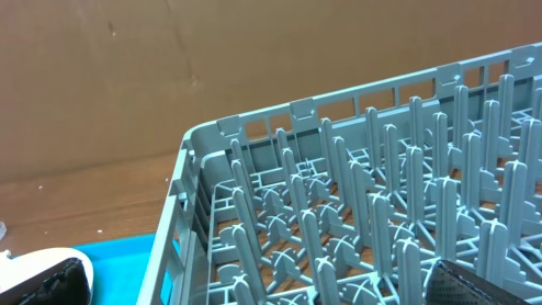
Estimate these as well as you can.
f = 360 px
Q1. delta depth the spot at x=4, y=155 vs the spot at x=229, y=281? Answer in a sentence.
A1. The spot at x=4, y=155 is more remote from the camera than the spot at x=229, y=281 by 335 mm.

